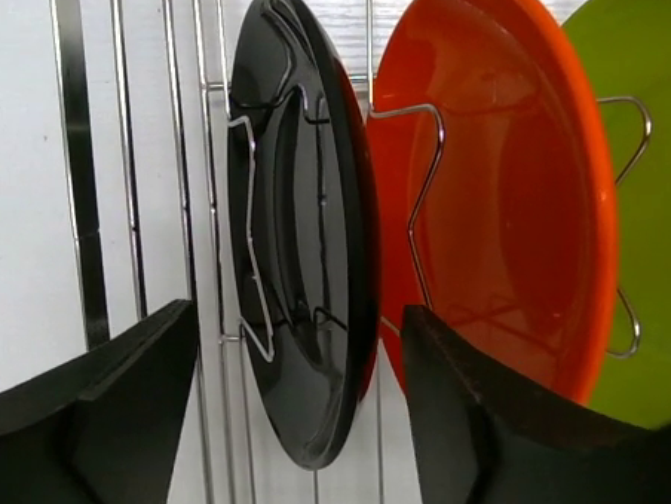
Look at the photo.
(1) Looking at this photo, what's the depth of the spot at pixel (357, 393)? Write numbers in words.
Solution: Fifteen centimetres
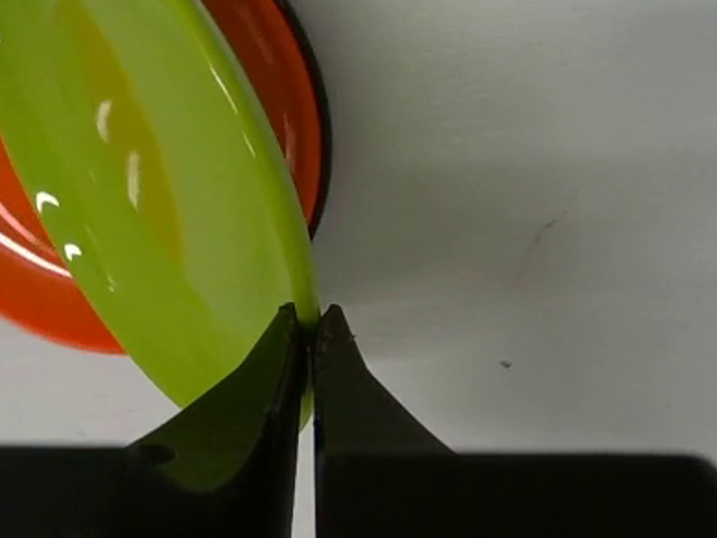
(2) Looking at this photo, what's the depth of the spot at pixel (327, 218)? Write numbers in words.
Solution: Twenty-four centimetres
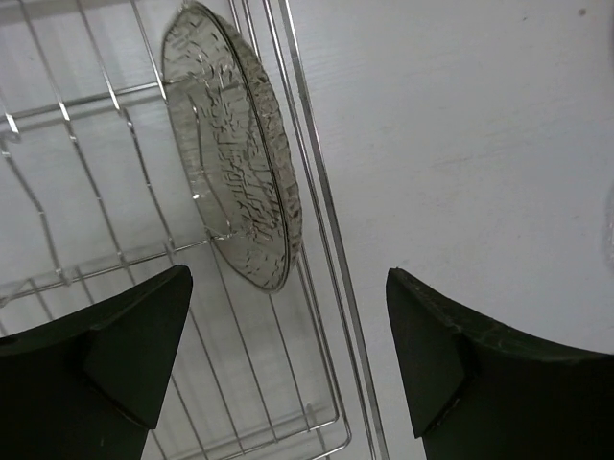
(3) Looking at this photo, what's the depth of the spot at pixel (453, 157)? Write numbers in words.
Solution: Thirty-two centimetres
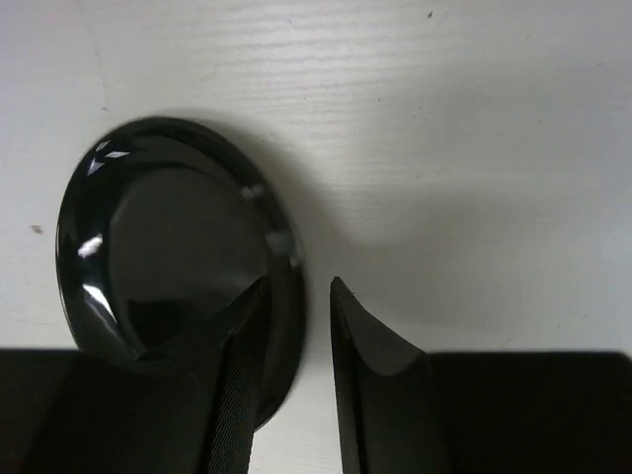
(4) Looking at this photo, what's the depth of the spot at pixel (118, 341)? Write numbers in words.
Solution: Twenty-two centimetres
